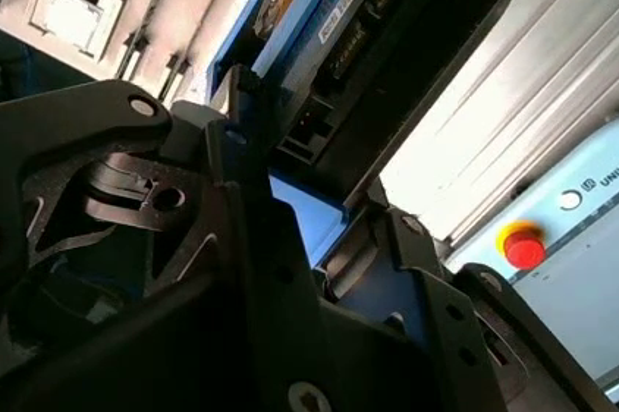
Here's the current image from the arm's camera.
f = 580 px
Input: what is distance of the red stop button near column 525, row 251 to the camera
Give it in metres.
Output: Estimated at 0.448 m.
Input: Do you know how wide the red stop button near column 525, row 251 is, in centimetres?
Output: About 3.0 cm, judging by the image.
